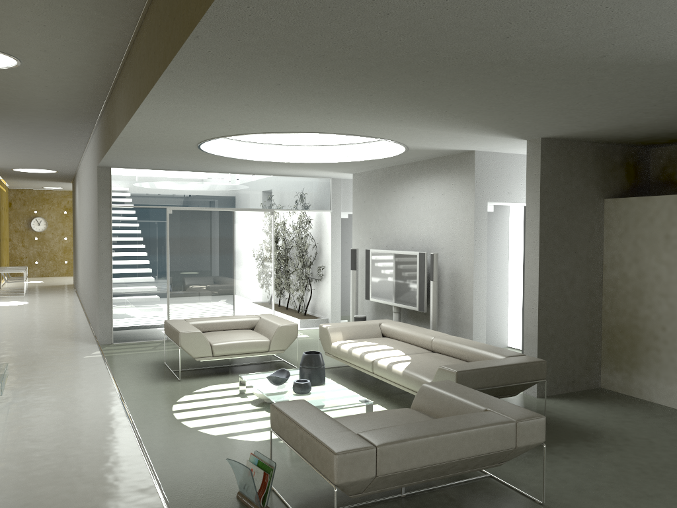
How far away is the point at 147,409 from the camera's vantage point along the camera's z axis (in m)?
5.68

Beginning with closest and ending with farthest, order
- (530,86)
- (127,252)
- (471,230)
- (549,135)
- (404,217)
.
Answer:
1. (530,86)
2. (549,135)
3. (471,230)
4. (404,217)
5. (127,252)

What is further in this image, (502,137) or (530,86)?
(502,137)

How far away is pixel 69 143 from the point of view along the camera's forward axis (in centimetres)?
1058

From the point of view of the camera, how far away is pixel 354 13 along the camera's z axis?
104 inches

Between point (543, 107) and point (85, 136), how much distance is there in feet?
25.7

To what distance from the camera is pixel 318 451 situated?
3208mm

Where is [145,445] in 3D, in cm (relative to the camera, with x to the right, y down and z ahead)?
(-155, 154, 471)

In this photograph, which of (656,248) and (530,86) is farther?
(656,248)

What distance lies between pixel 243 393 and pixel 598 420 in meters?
3.51

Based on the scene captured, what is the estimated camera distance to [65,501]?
3737 mm

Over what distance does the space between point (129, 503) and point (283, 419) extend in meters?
1.11

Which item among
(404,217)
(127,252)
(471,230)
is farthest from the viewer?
(127,252)

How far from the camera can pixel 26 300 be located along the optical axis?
14.6m

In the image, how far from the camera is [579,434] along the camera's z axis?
5003 millimetres

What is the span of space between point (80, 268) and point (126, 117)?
32.3ft

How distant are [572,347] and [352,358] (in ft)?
7.79

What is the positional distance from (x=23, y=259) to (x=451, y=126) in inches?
818

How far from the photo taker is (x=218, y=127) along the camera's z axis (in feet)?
18.2

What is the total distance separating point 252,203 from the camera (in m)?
9.91

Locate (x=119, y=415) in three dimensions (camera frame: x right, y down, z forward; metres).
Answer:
(-2.05, 1.51, 5.50)

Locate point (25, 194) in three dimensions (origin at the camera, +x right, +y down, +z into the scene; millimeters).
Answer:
(-11589, -2191, 21705)
